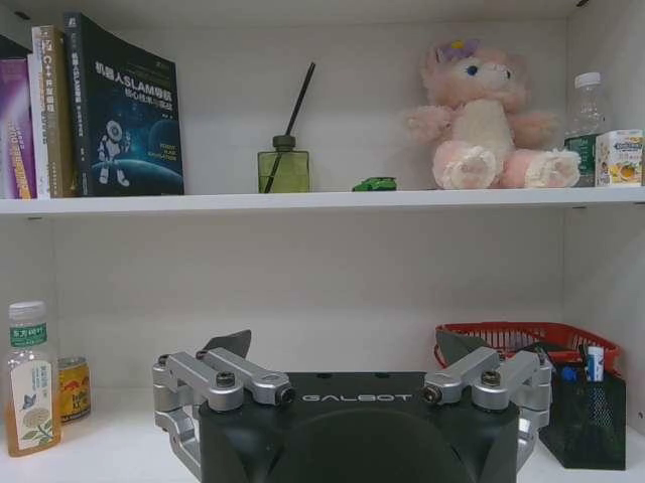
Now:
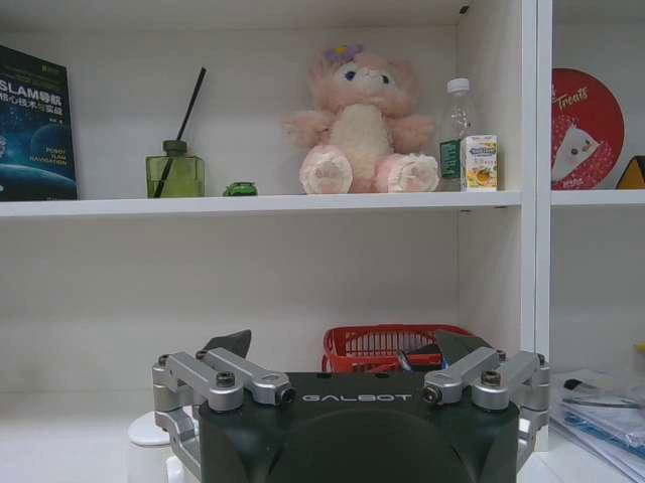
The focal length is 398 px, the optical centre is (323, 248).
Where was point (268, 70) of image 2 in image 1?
[376, 66]
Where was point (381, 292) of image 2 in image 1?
[486, 290]
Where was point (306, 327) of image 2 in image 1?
[410, 325]
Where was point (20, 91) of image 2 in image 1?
[140, 86]
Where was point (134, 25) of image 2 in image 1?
[245, 21]
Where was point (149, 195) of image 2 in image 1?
[260, 190]
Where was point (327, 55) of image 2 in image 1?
[444, 51]
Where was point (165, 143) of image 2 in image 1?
[275, 138]
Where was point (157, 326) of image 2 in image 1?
[260, 323]
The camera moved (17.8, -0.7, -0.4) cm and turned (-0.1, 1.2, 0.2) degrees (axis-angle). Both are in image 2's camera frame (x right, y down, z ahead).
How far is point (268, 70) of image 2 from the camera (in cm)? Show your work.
Match in image 1: (376, 66)
Lens distortion: small
Without the rotation = (376, 66) rotated by (0.1, -1.2, -0.2) degrees = (367, 65)
Parallax in x = 367 - 268 = 99 px
Pixels from centre = 367 - 323 = 44 px
Depth = (focal length * move right - pixels from centre * move ahead) / parallax = (398 * 17.8 - 44 * (-0.4)) / 99 = (7084.4 - (-17.6)) / 99 = 7102 / 99 = 71.7 cm
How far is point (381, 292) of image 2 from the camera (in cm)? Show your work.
Match in image 1: (486, 290)
Lens distortion: small
Without the rotation = (486, 290) rotated by (0.1, -1.2, -0.2) degrees = (476, 288)
Parallax in x = 476 - 381 = 95 px
Pixels from centre = 476 - 323 = 153 px
Depth = (focal length * move right - pixels from centre * move ahead) / parallax = (398 * 17.8 - 153 * (-0.4)) / 95 = (7084.4 - (-61.2)) / 95 = 7145.6 / 95 = 75.2 cm
